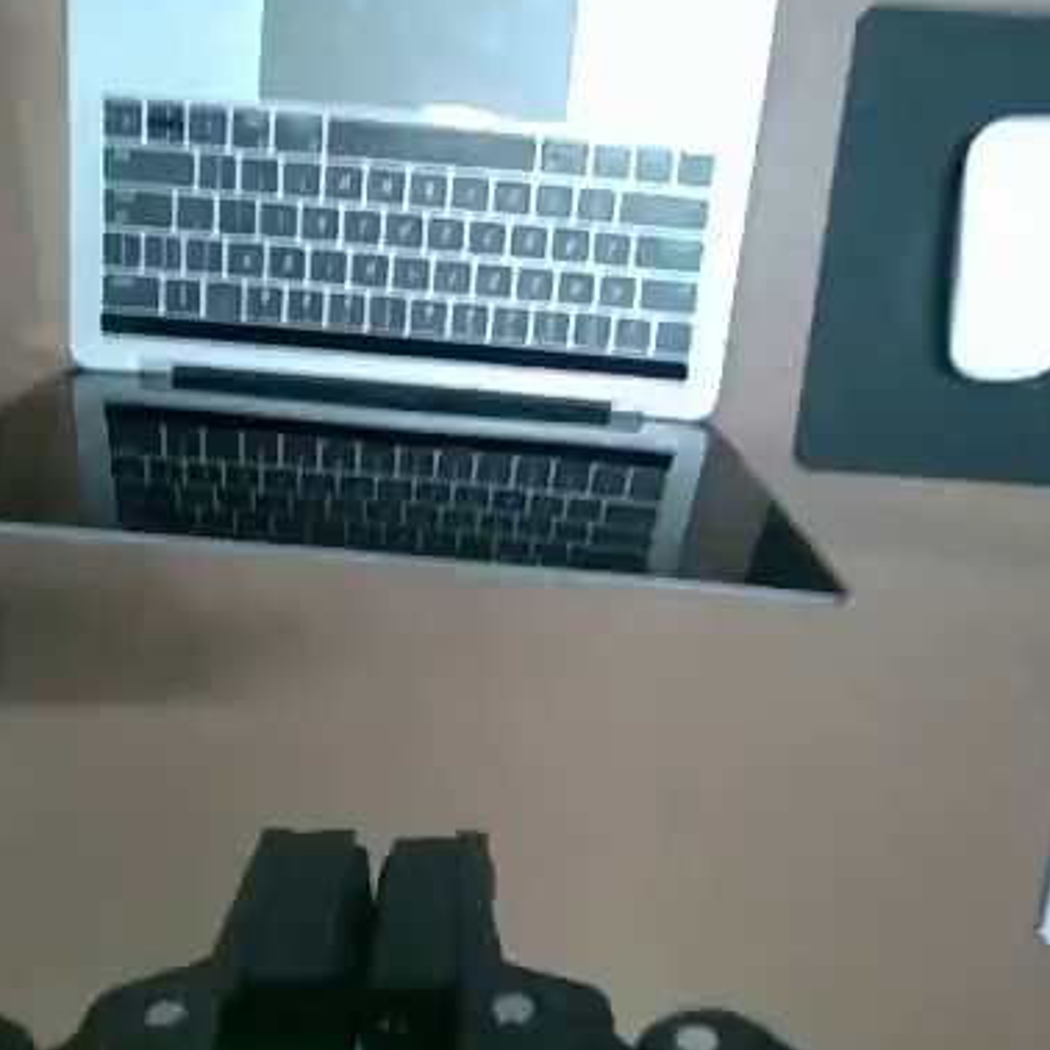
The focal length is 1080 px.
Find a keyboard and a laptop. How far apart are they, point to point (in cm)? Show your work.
Keyboard: pixel (276, 226), depth ≈ 48.7 cm
Laptop: pixel (412, 148), depth ≈ 47.7 cm
Gap across the image ≈ 7.0 cm
Depth gap = 48.7 − 47.7 = 1.0 cm
Total distance = √(gap across the image² + depth gap²) = √(7.0² + 1.0²) = 7.1 cm
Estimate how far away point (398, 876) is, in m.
0.13
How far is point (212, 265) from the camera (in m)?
0.49
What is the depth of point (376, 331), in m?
0.50
